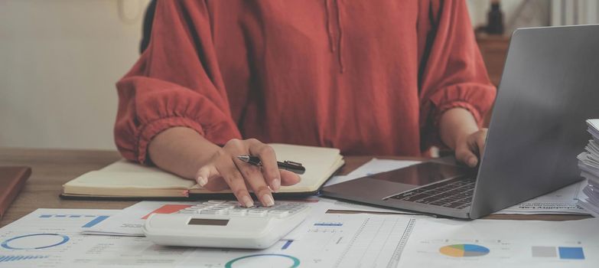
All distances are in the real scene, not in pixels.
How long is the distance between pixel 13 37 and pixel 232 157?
9.55 feet

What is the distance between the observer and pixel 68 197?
3.19ft

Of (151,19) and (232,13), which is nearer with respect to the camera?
(232,13)

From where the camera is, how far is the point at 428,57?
140cm

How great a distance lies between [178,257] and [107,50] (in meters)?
2.98

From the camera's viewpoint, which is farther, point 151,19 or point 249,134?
point 151,19

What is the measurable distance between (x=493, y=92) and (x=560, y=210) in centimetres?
53

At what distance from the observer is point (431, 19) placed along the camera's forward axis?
4.54ft

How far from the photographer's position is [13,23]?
134 inches

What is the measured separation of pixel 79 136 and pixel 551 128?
10.1 feet

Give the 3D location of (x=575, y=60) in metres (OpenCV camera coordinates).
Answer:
(0.32, -0.09, 0.81)

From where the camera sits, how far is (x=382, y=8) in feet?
4.26

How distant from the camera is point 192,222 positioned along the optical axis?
0.71 m

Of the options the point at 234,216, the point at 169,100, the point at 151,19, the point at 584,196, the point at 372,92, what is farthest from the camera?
the point at 151,19

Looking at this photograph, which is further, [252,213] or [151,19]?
[151,19]

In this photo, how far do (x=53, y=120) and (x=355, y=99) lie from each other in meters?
2.60

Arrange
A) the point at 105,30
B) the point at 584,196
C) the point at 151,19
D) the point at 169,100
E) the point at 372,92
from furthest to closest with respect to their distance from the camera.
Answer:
the point at 105,30 > the point at 151,19 > the point at 372,92 > the point at 169,100 > the point at 584,196

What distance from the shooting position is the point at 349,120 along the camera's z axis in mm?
1342

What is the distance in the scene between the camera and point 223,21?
1283 mm

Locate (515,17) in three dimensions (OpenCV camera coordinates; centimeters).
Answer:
(98, -53, 320)

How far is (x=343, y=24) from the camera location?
4.25ft

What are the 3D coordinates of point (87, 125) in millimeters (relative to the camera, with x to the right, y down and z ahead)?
(-1079, -45, 3586)

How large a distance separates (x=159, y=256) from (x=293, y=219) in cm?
15
